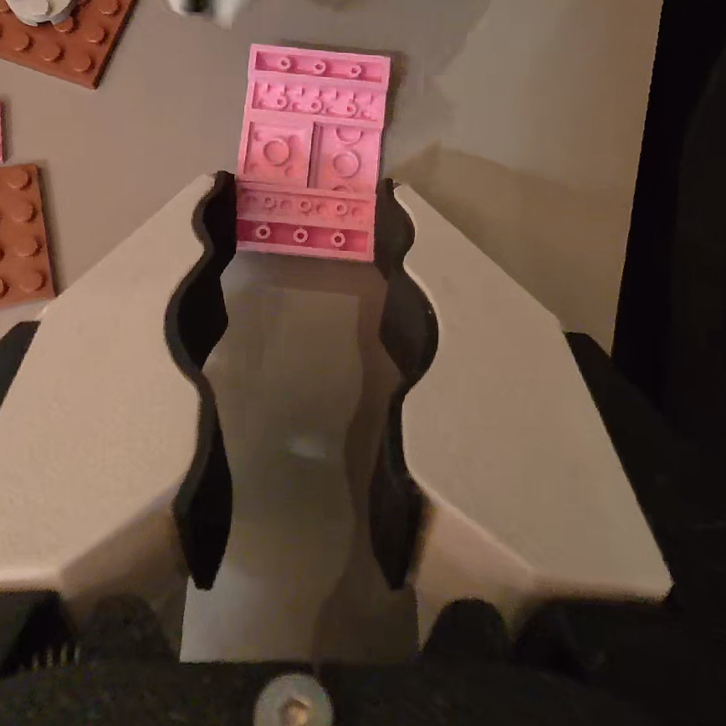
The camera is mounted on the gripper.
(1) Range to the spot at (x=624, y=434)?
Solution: Around 8.4 centimetres
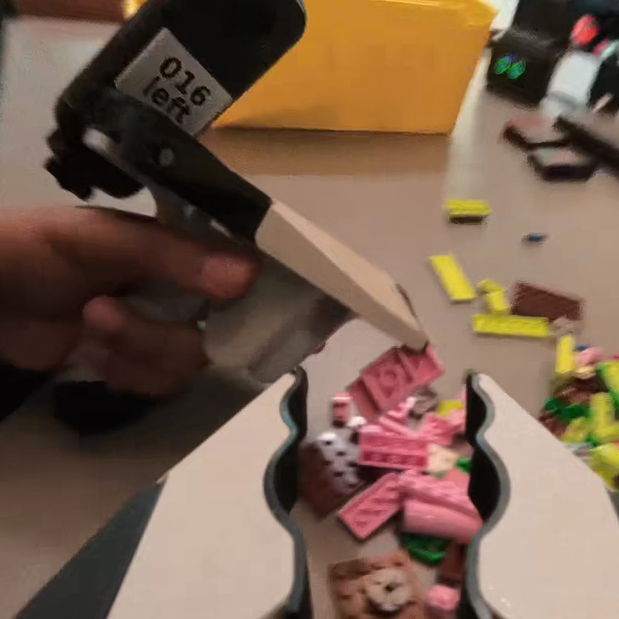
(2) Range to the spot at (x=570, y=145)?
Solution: Around 55.7 centimetres
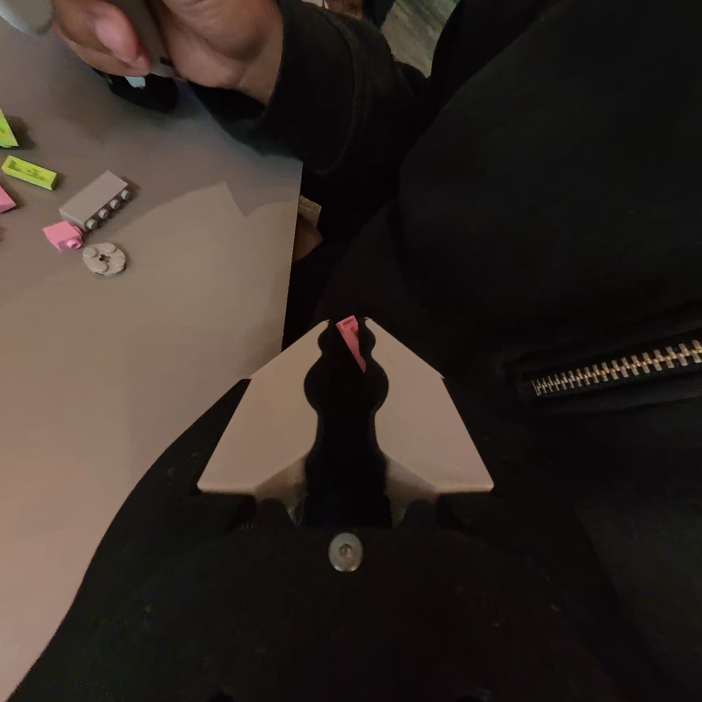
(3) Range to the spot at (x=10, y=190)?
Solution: Around 13.3 centimetres
